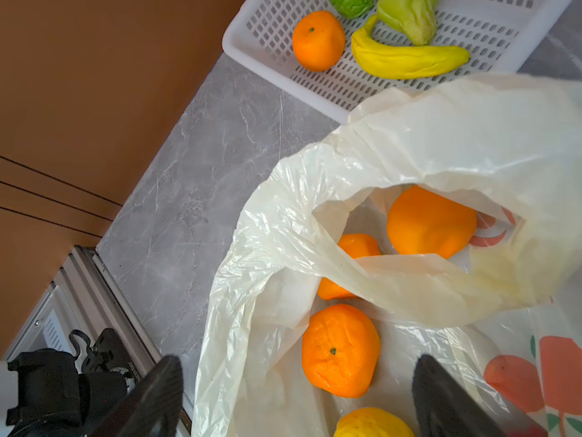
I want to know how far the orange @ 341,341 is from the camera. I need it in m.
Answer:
0.276 meters
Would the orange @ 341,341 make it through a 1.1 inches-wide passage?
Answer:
No
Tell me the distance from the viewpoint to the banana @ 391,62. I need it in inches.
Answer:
15.1 inches
